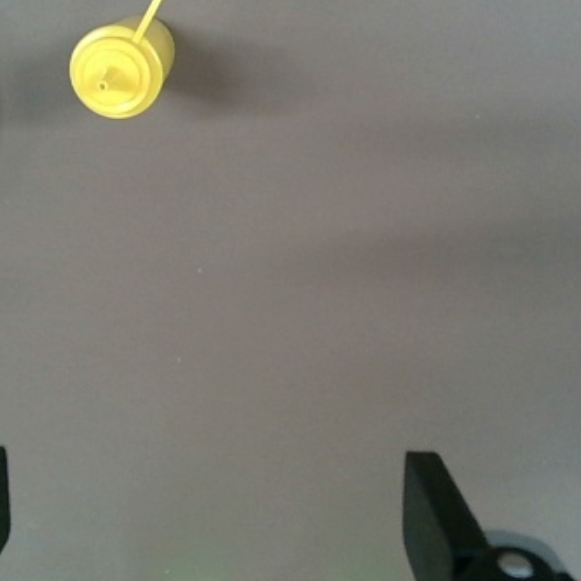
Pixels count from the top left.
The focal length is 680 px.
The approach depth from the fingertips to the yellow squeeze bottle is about 19.0 cm.
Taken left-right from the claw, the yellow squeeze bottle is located 5.5 cm to the left.
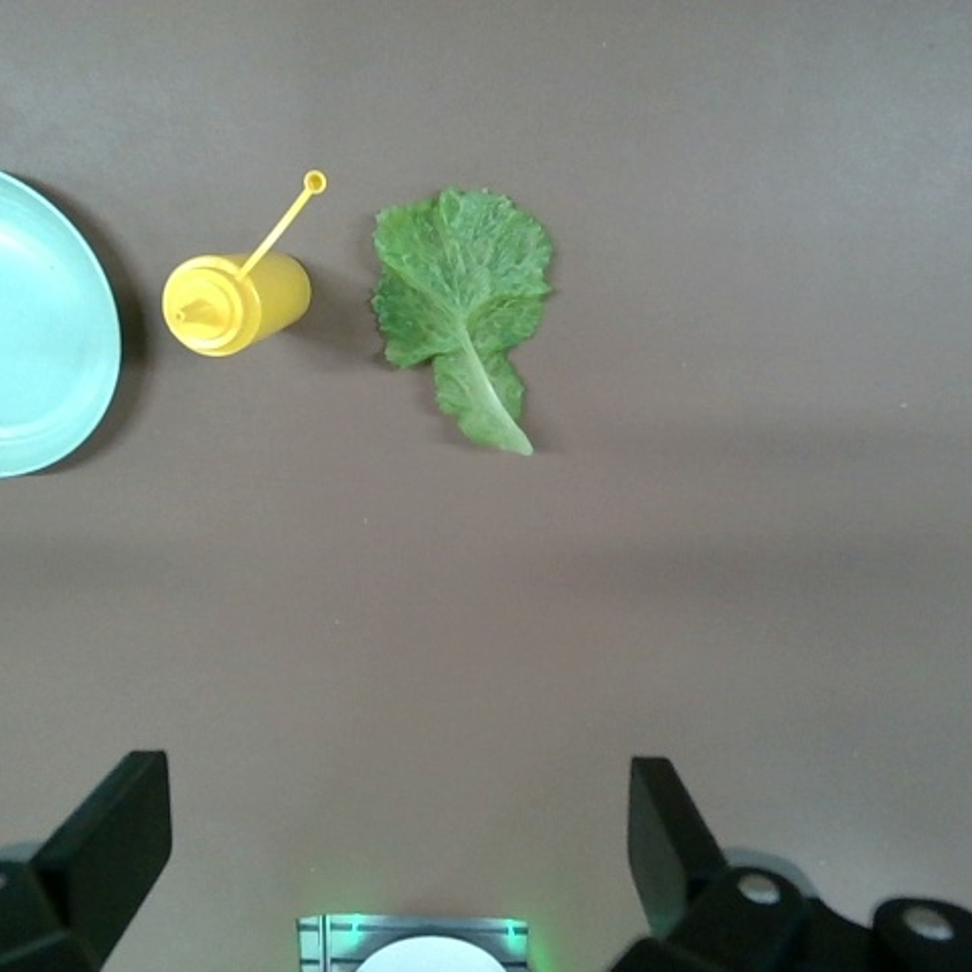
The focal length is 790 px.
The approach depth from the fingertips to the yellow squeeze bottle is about 21.8 cm.
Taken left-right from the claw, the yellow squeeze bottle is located 9.8 cm to the left.
